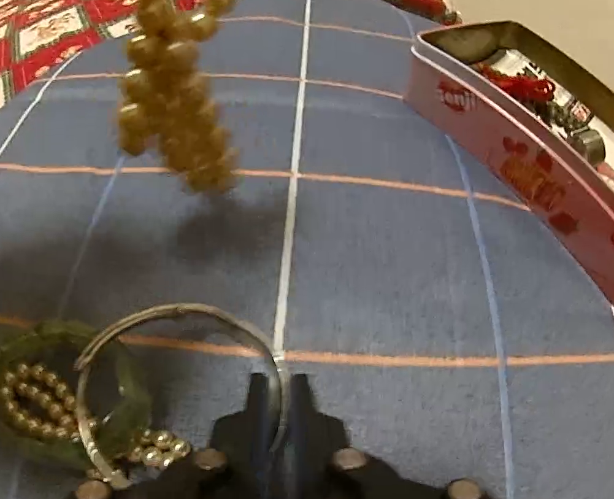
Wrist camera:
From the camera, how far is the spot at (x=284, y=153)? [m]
0.185 m.
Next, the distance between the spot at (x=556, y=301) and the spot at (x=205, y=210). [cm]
17.1 cm.
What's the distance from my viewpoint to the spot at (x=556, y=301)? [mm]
152 mm.
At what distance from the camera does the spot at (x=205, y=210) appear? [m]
0.161 m.
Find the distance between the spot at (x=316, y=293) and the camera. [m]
0.143 m.
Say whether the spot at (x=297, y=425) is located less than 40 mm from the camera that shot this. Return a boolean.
False
